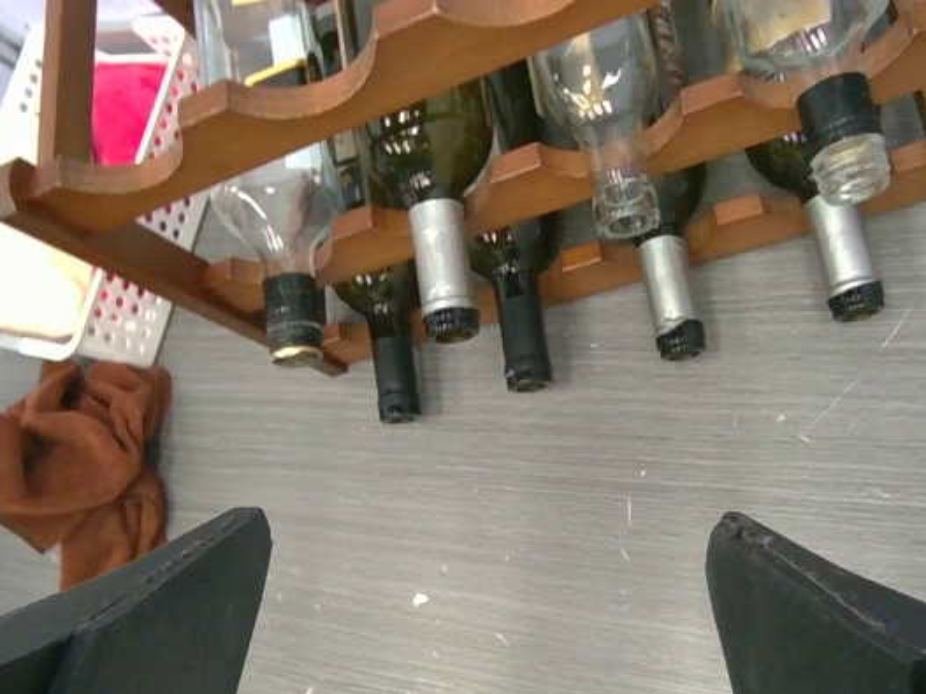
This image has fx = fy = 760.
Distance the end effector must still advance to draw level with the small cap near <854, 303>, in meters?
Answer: About 0.228 m
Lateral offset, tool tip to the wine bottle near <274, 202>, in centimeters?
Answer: 11.6 cm to the left
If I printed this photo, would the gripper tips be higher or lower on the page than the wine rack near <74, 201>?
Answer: Lower
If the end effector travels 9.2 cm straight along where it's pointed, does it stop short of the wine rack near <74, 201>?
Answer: Yes
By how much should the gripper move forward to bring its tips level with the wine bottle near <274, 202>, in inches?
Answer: About 10.9 in
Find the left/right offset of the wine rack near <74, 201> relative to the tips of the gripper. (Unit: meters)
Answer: 0.190 m to the left
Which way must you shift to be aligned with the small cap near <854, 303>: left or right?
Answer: Right
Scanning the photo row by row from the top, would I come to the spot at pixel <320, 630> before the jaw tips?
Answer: No
